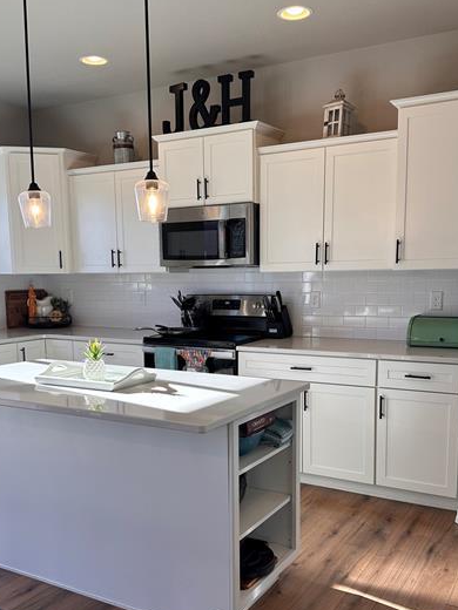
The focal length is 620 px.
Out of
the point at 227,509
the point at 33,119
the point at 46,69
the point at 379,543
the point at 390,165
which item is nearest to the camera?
the point at 227,509

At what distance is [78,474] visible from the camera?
2.51 metres

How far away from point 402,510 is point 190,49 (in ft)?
10.2

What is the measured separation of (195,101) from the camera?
447 centimetres

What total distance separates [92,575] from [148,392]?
2.72 ft

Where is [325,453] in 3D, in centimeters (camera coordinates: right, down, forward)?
(60, 93, 380)

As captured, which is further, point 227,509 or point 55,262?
point 55,262

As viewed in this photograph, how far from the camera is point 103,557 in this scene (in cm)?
248

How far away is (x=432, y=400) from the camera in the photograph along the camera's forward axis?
3449mm

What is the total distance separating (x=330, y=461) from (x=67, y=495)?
5.96 ft

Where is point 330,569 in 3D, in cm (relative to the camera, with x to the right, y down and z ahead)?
(48, 124, 280)

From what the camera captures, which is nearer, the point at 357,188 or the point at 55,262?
the point at 357,188

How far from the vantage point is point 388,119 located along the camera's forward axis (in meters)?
4.16

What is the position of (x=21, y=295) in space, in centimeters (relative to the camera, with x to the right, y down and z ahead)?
(-186, -9, 549)

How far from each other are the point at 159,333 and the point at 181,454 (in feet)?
7.68

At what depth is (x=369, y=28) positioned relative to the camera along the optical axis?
3.86 meters

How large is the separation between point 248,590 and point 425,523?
4.50 feet

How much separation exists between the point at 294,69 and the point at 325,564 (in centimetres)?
327

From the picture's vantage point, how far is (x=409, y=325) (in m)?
3.91

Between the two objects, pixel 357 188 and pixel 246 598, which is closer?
pixel 246 598

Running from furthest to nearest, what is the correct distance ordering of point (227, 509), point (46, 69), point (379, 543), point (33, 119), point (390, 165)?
1. point (33, 119)
2. point (46, 69)
3. point (390, 165)
4. point (379, 543)
5. point (227, 509)

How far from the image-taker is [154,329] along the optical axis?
16.5 ft

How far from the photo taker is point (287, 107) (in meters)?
4.49
